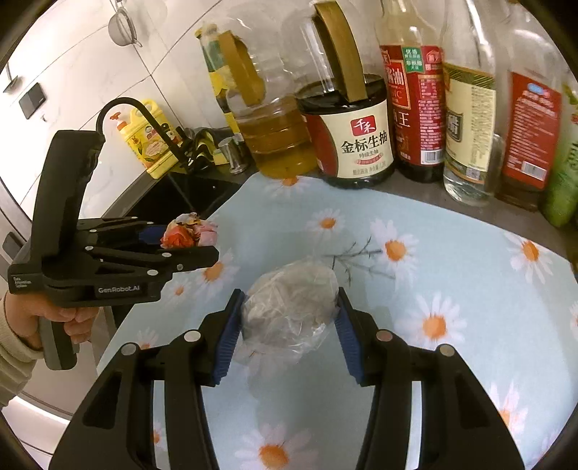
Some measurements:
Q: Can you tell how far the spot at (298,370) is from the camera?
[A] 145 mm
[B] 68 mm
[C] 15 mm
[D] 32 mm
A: [A]
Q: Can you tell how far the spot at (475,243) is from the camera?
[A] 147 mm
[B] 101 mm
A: [A]
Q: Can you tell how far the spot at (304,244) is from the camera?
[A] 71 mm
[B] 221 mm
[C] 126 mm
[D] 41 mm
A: [B]
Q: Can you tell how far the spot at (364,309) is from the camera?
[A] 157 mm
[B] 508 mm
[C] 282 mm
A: [A]
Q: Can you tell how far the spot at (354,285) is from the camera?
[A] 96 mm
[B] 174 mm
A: [B]
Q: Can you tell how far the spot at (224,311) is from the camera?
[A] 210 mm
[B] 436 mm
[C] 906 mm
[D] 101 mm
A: [D]
